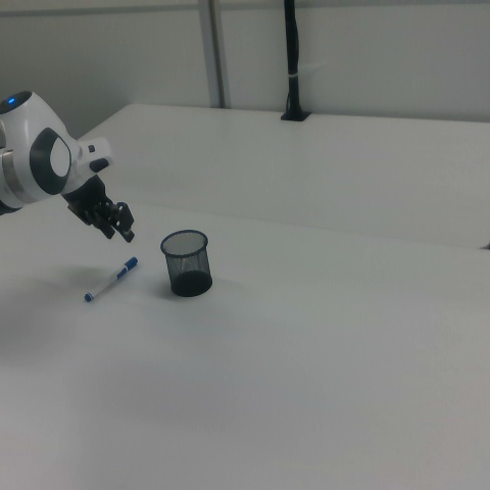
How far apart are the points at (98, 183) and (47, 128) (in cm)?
16.1
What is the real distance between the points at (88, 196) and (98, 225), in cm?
12.3
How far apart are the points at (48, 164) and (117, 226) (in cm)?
25.6
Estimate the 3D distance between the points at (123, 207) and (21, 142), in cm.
24.4
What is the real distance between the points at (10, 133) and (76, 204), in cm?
19.9
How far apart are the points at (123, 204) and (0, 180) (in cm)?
25.0
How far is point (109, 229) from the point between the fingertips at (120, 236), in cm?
2.9
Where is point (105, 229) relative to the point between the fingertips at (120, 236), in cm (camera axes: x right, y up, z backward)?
-3.0, 1.4, 0.2
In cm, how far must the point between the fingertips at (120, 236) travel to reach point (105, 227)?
3.5
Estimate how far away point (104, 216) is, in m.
1.162
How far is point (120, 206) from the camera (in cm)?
113.6
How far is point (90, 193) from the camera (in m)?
1.110
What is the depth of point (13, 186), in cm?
95.0
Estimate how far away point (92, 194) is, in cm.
111.3
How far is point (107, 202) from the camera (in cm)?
114.7
